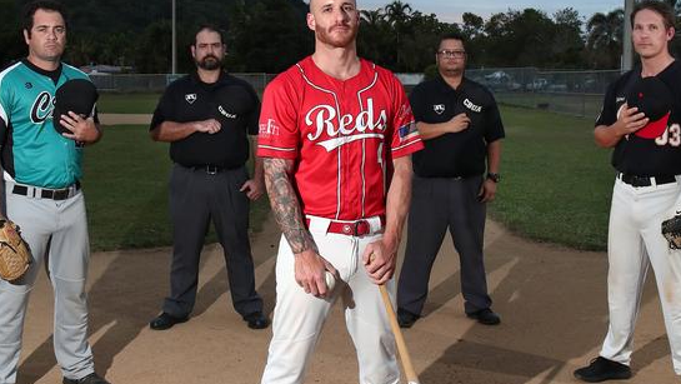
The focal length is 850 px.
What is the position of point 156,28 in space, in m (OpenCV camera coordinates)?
(-16.52, -14.72, 76.84)

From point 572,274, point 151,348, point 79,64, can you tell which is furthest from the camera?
point 79,64

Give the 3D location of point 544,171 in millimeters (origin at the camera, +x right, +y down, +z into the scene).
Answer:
(3999, -393, 16553)

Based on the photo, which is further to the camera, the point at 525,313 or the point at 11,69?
the point at 525,313

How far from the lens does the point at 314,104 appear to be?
3.59 metres

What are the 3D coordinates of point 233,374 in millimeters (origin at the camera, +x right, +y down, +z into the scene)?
(-690, 1172, 5447)

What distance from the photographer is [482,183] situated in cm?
681

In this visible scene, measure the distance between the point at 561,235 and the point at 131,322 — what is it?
542cm

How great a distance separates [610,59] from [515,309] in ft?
229

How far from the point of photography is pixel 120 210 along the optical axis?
12.2 metres

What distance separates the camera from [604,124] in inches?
208

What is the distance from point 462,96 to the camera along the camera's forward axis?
6632 mm

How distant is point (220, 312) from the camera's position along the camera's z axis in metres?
7.02

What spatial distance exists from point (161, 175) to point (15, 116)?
11654 millimetres

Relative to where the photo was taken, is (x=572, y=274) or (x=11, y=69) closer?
(x=11, y=69)

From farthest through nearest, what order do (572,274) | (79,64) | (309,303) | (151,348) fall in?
(79,64) > (572,274) > (151,348) > (309,303)

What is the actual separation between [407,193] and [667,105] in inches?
72.9

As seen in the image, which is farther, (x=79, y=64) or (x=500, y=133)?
(x=79, y=64)

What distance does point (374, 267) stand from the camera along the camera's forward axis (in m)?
3.62

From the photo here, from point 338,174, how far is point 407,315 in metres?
3.15

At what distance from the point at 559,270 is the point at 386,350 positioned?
503 centimetres

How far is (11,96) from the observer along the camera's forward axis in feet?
15.6

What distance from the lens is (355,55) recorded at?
379cm
